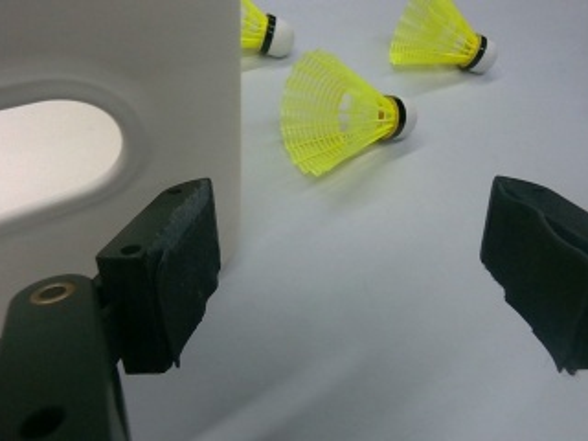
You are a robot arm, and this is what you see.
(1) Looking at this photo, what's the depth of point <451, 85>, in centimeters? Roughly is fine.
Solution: 31 cm.
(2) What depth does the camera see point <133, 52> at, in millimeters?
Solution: 85 mm.
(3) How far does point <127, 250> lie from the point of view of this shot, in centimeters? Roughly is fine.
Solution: 8 cm.
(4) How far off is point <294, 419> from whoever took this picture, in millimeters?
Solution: 148 mm.
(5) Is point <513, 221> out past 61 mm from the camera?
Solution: Yes.
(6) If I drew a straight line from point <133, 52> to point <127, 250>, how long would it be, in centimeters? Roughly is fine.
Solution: 4 cm.
